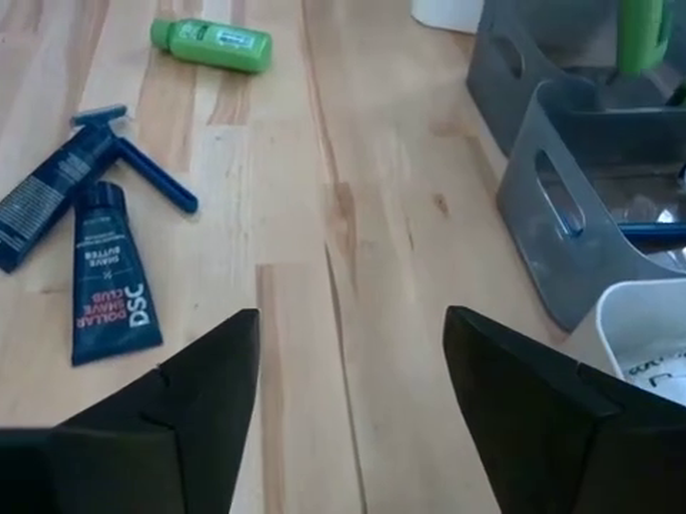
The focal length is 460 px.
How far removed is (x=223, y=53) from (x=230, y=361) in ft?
1.157

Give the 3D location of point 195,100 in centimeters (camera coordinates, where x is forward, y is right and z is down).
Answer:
(36.0, -11.7, -12.4)

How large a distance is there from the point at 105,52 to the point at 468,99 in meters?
0.312

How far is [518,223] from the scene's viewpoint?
30.4 centimetres

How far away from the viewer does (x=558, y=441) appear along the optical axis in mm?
69

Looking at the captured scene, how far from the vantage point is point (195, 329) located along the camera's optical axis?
25.2 centimetres

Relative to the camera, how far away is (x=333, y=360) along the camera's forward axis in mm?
252

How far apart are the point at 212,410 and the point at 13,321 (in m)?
0.234

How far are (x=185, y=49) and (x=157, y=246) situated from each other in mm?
189

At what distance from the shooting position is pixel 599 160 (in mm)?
347

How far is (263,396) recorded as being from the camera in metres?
0.237

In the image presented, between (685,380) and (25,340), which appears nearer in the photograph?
(685,380)

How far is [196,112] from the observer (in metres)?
0.353

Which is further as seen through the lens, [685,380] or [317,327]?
[317,327]

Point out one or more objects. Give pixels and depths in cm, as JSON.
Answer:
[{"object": "blue razor", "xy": [137, 166], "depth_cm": 30.6}]

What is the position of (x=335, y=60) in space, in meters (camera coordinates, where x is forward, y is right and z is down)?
(0.412, -0.007, -0.175)

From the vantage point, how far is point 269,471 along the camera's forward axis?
0.217 meters

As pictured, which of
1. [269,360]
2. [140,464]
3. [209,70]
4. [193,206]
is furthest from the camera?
[209,70]
